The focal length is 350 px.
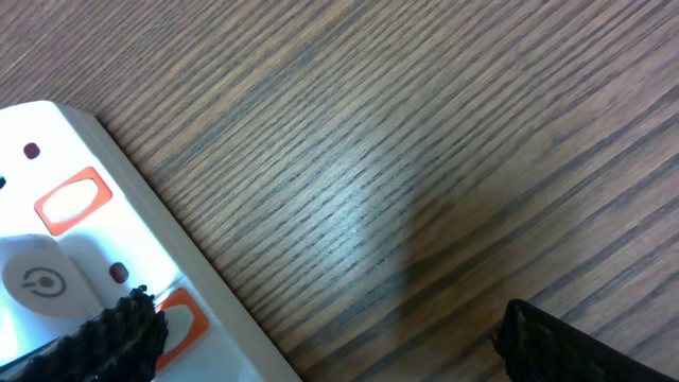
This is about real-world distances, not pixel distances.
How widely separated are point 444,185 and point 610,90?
58 mm

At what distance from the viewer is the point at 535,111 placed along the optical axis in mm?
109

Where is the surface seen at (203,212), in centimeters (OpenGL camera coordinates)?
(-4.9, -0.9, -12.7)

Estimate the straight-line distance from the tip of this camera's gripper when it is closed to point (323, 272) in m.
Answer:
0.024

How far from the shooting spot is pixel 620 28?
107mm

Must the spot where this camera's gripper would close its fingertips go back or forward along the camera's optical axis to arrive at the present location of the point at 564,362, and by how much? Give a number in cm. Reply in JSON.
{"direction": "back", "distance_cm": 2.4}

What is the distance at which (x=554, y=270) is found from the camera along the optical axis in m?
0.104

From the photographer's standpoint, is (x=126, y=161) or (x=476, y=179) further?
(x=126, y=161)

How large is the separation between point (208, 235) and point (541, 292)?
4.43 inches

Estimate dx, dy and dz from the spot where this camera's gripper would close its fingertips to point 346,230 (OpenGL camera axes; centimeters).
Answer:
(0.4, 2.1, -2.2)

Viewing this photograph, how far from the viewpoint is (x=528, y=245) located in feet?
0.348

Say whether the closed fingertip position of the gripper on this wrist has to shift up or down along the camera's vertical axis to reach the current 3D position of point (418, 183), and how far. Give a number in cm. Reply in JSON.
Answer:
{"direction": "up", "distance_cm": 3.7}

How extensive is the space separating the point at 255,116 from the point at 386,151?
50mm

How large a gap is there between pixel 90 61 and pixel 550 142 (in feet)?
0.586

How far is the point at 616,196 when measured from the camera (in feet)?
0.337

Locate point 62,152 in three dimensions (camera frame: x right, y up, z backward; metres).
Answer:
(-0.094, 0.013, -0.117)

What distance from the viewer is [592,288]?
0.102m

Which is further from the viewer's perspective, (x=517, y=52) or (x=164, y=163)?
(x=164, y=163)

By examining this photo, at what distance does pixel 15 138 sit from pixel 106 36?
54 mm

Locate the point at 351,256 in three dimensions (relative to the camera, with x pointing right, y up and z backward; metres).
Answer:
(0.005, -0.022, -0.116)

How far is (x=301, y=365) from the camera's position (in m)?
0.116

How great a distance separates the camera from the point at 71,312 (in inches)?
3.37

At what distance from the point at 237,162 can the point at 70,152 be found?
56 millimetres

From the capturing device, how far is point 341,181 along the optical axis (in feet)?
0.390
